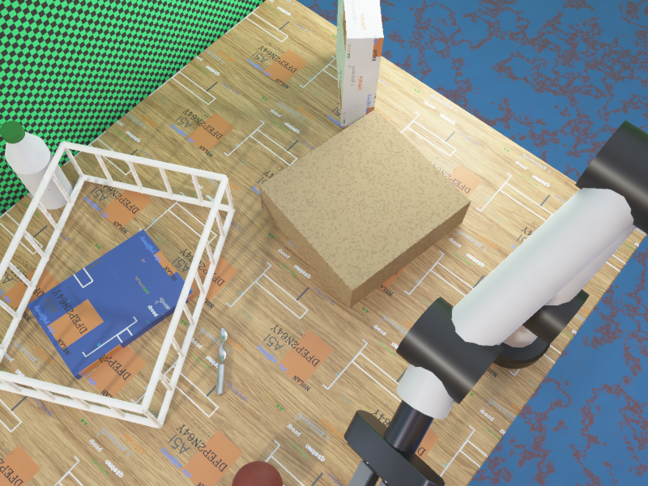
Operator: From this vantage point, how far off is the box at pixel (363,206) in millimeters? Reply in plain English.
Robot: About 1006 millimeters.
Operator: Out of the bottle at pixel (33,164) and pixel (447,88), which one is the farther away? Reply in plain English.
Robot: Pixel (447,88) is farther.
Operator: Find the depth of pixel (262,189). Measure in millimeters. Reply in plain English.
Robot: It's 1017 millimeters away.
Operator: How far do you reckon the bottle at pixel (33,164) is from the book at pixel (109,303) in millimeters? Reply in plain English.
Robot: About 230 millimeters, straight-line.
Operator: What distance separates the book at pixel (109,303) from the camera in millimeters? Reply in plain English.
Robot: 987 millimeters.
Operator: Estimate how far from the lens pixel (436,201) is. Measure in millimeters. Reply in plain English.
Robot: It's 1012 millimeters away.
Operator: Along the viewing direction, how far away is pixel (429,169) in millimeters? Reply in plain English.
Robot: The camera is 1037 millimeters from pixel (429,169).
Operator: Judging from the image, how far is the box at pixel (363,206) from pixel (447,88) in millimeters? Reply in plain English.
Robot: The distance is about 1202 millimeters.
